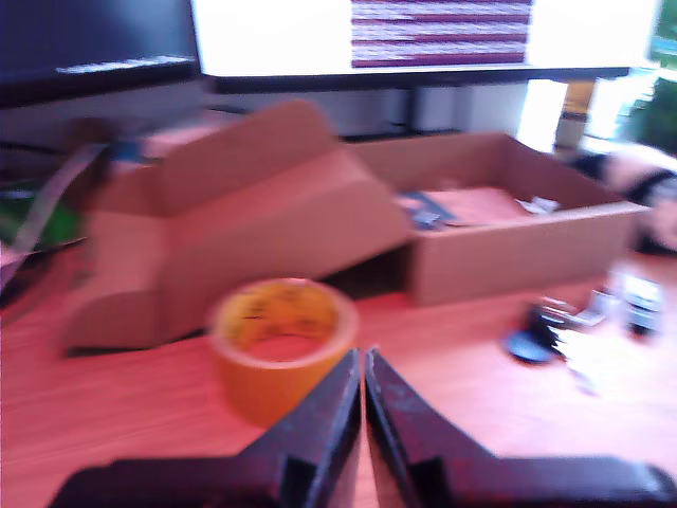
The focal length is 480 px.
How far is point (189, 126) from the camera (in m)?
0.552
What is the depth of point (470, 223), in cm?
50.6
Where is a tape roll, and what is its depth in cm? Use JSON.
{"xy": [269, 311], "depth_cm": 33.6}
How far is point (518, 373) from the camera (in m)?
0.331
